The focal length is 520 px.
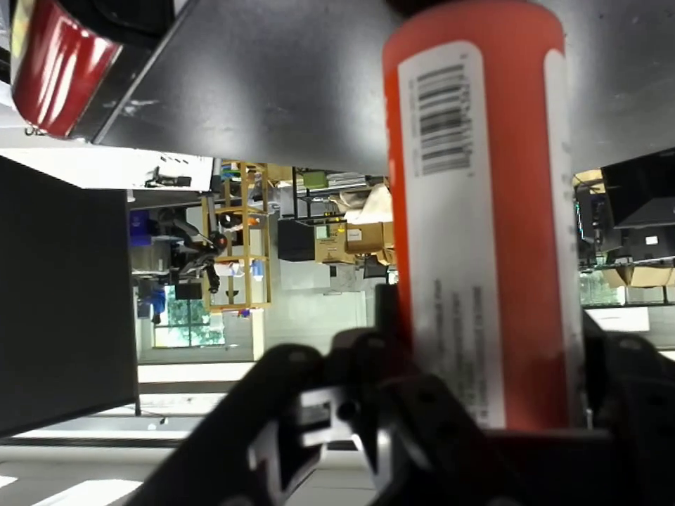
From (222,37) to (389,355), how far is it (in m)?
0.104

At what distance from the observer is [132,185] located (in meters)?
1.454

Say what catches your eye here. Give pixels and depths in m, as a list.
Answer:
- bottle (479,211): 0.120 m
- red-and-grey metal microwave (69,70): 0.174 m

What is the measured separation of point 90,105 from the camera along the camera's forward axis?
0.635 ft

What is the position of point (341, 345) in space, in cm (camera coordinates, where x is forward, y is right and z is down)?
(13.0, 0.1, 2.3)

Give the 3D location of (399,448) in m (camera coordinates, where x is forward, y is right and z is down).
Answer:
(0.099, 0.012, 0.038)

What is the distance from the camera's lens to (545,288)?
120 mm

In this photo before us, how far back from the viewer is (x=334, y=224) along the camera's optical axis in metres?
3.715

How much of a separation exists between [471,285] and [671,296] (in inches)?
184.60

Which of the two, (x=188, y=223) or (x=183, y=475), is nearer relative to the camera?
(x=183, y=475)

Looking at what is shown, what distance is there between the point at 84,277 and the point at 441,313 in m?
1.698

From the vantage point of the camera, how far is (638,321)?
4.011 metres

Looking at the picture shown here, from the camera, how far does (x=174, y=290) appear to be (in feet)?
18.658

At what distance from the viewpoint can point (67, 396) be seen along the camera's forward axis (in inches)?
61.21

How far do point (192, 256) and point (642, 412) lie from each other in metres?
5.997

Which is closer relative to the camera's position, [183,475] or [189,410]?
[183,475]

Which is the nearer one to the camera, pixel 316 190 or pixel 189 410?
pixel 316 190

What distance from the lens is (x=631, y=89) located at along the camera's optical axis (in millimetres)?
209
